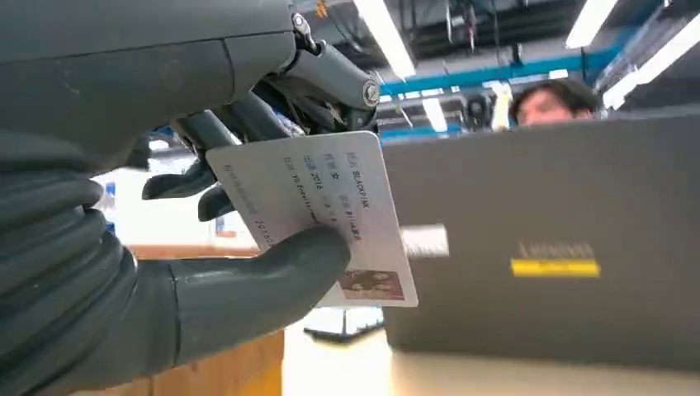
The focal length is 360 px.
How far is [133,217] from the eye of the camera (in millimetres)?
604

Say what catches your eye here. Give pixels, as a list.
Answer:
- card [318, 216]

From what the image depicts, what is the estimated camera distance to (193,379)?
7.62 inches
